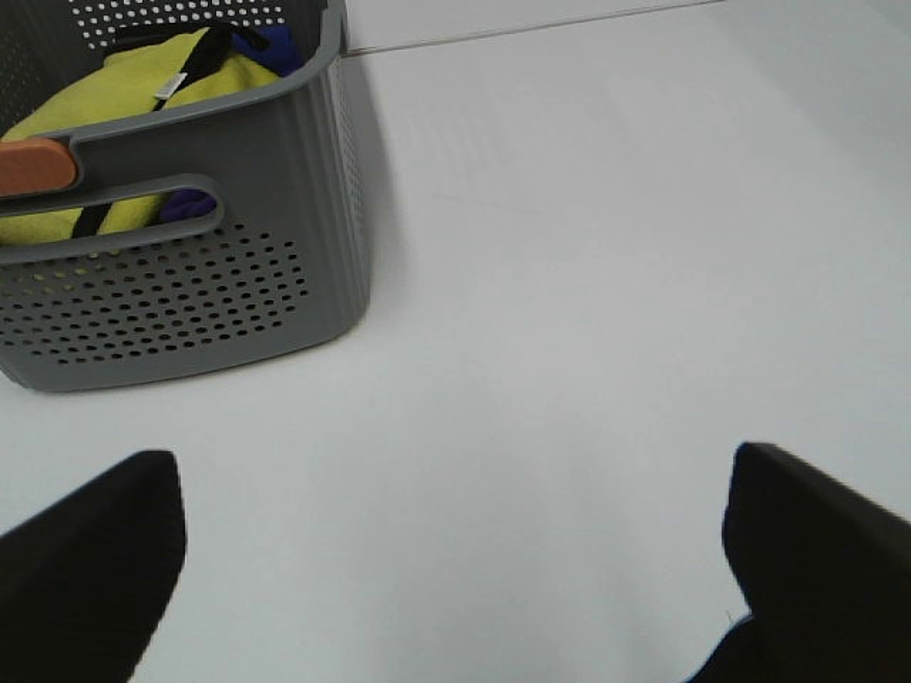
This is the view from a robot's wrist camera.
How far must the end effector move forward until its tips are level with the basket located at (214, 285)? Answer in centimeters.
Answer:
About 26.4 cm along the axis.
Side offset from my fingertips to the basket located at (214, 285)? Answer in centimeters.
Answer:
About 12.6 cm left.
